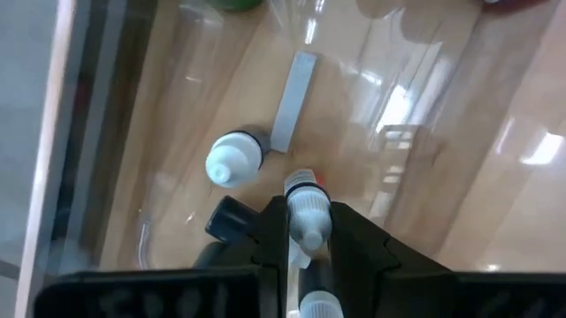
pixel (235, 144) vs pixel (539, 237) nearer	Pixel (235, 144)
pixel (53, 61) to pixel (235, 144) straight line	9.8 centimetres
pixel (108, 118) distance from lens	12.8 centimetres
